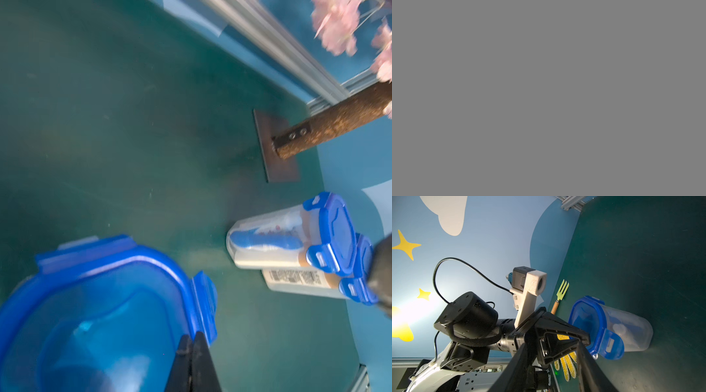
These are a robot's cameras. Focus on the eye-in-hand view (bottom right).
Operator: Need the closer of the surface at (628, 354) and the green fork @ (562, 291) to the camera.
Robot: the surface at (628, 354)
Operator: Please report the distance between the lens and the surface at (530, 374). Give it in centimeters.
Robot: 44.6 centimeters
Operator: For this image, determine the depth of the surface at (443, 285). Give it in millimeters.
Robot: 536 millimeters
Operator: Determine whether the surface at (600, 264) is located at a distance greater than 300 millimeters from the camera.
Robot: yes
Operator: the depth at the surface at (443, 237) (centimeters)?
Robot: 48.1 centimeters
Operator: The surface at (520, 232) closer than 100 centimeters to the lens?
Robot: yes
